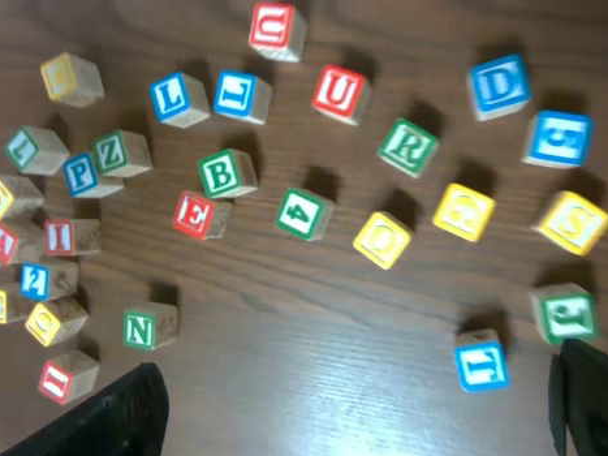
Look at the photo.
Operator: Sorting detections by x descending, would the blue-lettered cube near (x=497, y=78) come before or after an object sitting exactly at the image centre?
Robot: before
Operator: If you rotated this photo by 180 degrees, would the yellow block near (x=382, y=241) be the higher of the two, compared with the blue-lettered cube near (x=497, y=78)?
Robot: yes
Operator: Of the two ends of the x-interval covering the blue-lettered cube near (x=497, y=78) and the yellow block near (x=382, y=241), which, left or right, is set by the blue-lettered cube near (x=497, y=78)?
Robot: right
